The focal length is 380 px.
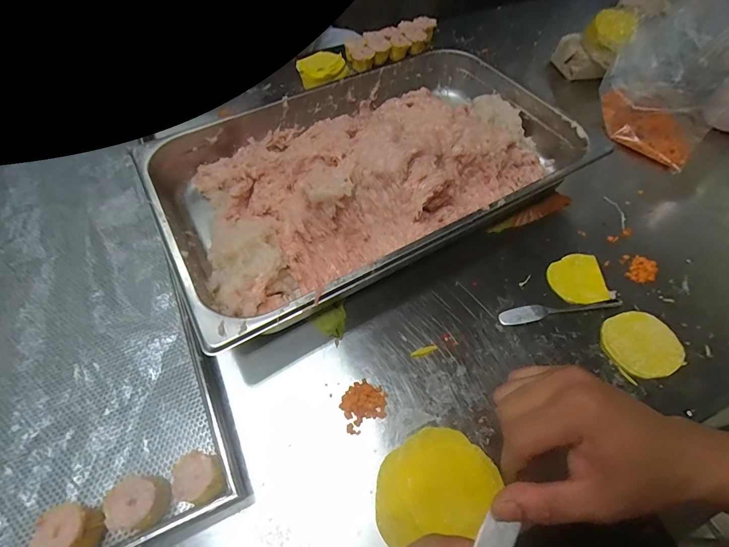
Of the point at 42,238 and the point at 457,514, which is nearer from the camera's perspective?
the point at 457,514

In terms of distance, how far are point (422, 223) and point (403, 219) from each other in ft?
0.071

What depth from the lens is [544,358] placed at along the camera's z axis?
0.389 meters

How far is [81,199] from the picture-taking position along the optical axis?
50.8 centimetres

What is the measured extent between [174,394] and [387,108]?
0.425 m

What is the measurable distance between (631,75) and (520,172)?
27.3 centimetres

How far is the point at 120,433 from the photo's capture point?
1.172ft

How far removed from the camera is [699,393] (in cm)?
37.0

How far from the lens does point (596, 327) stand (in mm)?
408

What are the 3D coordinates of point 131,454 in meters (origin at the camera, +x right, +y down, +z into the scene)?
(-0.215, 0.167, 0.346)

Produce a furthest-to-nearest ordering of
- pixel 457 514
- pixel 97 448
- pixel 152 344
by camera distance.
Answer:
1. pixel 152 344
2. pixel 97 448
3. pixel 457 514

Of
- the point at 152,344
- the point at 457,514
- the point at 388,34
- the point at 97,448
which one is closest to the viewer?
the point at 457,514

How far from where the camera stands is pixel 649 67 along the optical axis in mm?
573

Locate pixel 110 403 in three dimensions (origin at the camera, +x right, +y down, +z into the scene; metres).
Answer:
(-0.252, 0.128, 0.371)

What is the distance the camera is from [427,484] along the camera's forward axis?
0.326 m

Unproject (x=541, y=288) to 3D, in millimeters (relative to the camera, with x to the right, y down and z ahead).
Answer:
(205, 18, 435)

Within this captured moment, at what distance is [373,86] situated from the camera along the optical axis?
0.580m

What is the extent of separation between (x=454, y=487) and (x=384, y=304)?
189 mm

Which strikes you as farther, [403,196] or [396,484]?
[403,196]

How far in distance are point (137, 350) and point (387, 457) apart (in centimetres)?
27.9

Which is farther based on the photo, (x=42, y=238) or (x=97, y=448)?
(x=42, y=238)

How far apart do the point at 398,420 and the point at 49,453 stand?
1.069 ft

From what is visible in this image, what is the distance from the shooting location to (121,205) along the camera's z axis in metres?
0.494
